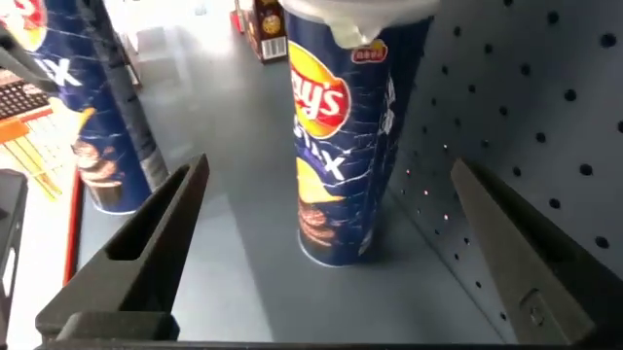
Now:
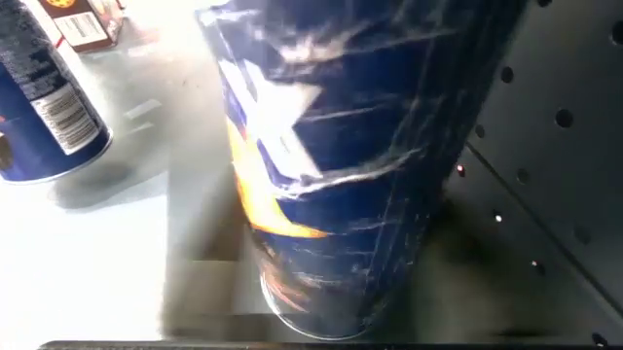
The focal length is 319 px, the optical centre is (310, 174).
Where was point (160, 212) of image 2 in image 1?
[225, 211]
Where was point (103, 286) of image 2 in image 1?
[203, 257]
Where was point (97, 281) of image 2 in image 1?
[197, 255]
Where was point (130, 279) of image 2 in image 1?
[220, 252]
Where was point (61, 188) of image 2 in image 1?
hidden
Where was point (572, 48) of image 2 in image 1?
[449, 122]
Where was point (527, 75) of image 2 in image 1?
[435, 129]
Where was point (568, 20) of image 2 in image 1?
[446, 112]
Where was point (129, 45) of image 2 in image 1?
[154, 87]
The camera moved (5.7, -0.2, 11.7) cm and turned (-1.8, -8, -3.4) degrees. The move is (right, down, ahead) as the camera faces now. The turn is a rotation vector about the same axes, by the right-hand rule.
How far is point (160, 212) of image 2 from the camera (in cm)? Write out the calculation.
Match in image 1: (225, 211)
Lens distortion: small
Corrected for the turn = (225, 211) rotated by (1.8, 8, 3.4) degrees = (270, 196)
Disparity in x = 270 - 160 = 110 px
Pixels from centre = 270 - 310 = -40 px
Depth = (focal length * move right - pixels from centre * move ahead) / disparity = (319 * 5.7 - (-40) * 11.7) / 110 = (1818.3 - (-468)) / 110 = 2286.3 / 110 = 20.8 cm
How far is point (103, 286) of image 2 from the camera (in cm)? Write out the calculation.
Match in image 1: (203, 257)
Lens distortion: small
Corrected for the turn = (203, 257) rotated by (1.8, 8, 3.4) degrees = (247, 239)
Disparity in x = 247 - 103 = 144 px
Pixels from centre = 247 - 310 = -63 px
Depth = (focal length * move right - pixels from centre * move ahead) / disparity = (319 * 5.7 - (-63) * 11.7) / 144 = (1818.3 - (-737.1)) / 144 = 2555.4 / 144 = 17.7 cm
